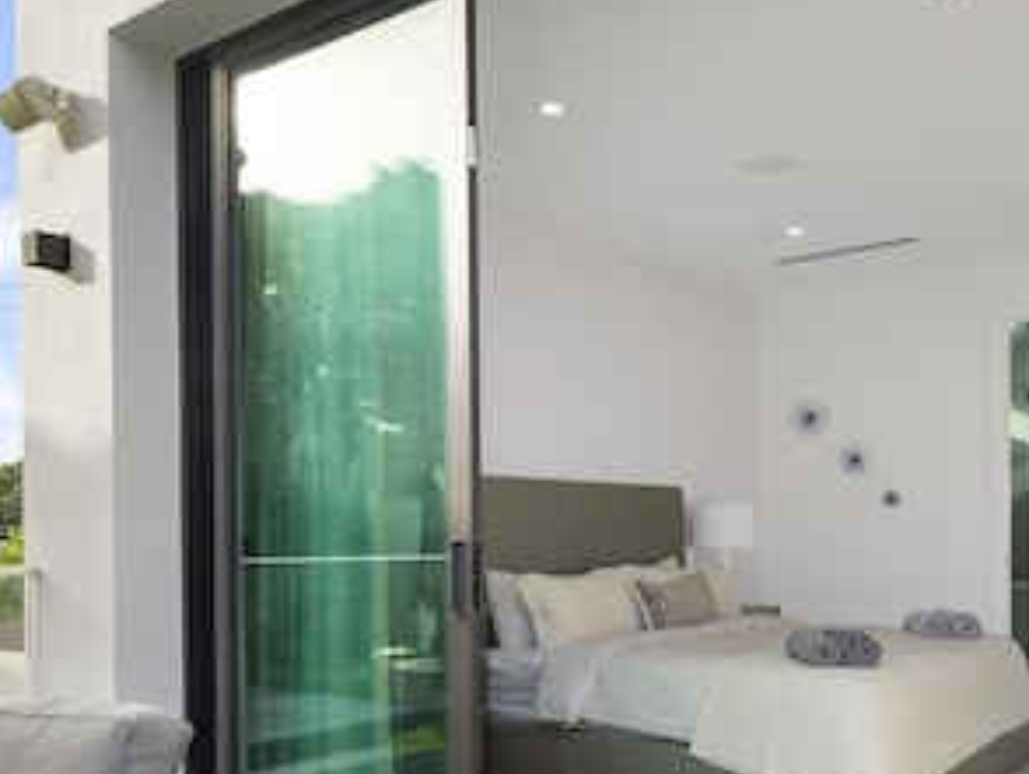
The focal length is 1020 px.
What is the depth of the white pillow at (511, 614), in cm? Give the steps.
Endpoints: (500, 570), (517, 650)
True size ~ 38.6 cm
Size in pixels = sqrt((517 - 500)**2 + (650 - 570)**2) = 82 px
Depth = focal length * true size / size in pixels = 1020 * 38.6 / 82 = 480.1 cm
